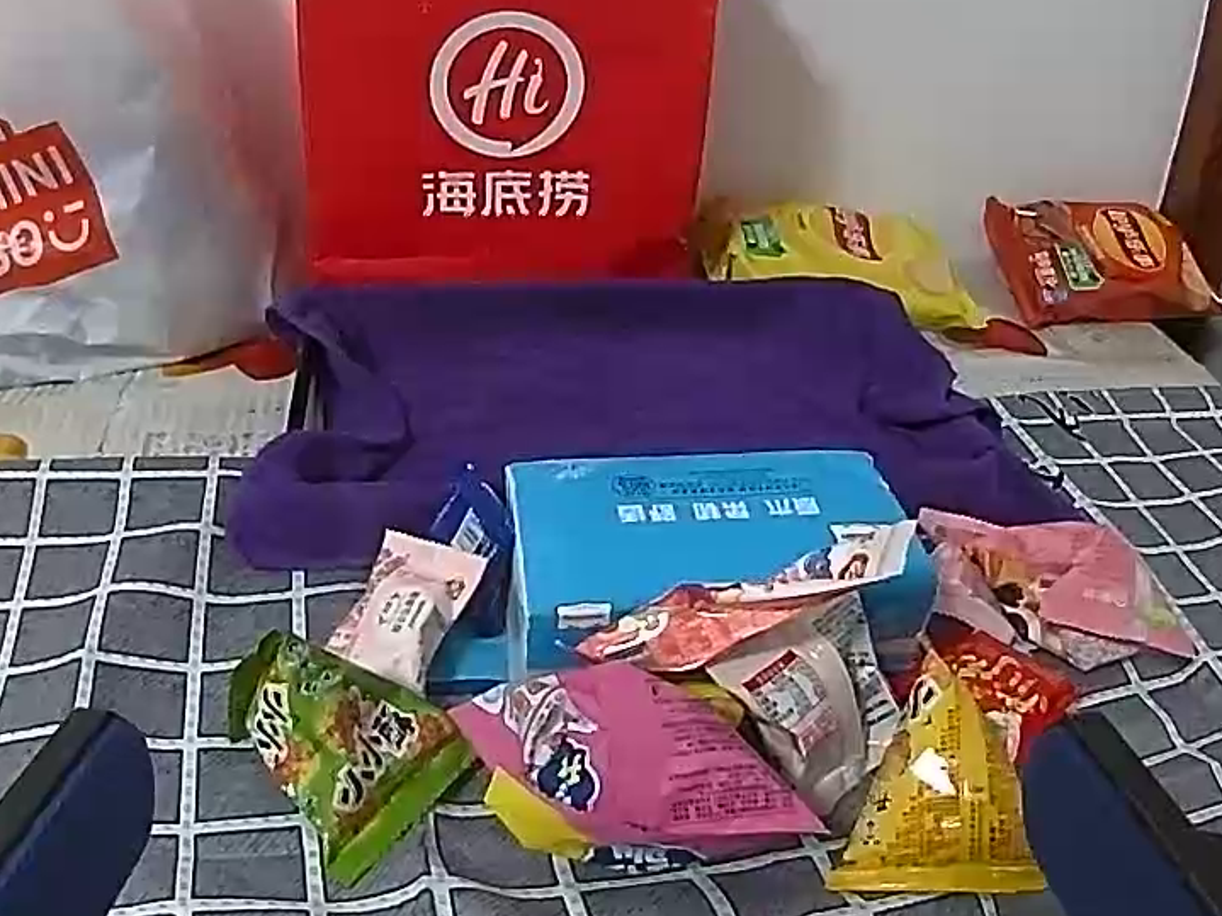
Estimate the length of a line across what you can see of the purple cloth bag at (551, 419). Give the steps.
Actual span: about 35.7 cm
Edge pixels: (286, 430), (989, 403)
Span in pixels = sqrt((989 - 286)^2 + (430 - 403)^2) = 704 px
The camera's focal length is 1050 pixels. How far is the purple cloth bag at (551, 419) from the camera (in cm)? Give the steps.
Depth = focal length * actual span / span in pixels = 1050 * 35.7 / 704 = 53.2 cm
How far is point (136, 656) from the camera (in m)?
0.378
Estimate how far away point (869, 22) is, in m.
0.672
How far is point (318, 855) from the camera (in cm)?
31.6
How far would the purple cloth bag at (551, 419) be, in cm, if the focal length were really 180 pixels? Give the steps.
Depth = focal length * actual span / span in pixels = 180 * 35.7 / 704 = 9.1 cm
